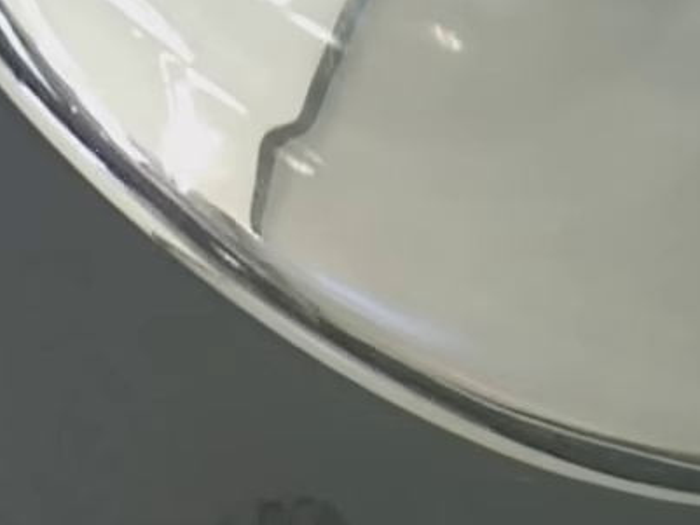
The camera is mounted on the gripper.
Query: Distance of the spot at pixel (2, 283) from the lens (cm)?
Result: Around 8.2 centimeters
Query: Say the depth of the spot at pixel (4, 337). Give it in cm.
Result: Around 8.0 centimeters
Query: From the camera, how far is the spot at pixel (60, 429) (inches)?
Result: Around 3.1 inches
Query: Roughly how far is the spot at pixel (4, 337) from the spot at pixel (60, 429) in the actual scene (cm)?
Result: Around 1.1 centimeters
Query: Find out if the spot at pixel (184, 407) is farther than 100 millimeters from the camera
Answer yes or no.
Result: No
